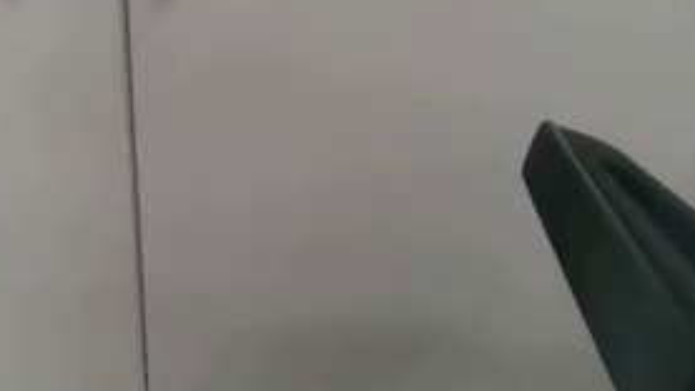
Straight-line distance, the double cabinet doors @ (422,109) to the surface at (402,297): 18 cm.
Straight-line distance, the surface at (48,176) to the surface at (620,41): 35 cm.
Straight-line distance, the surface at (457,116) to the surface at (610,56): 9 cm.
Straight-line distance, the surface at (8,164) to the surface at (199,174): 13 cm.
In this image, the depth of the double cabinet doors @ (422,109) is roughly 52 cm.
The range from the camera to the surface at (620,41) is 50 cm.
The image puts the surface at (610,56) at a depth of 51 cm.
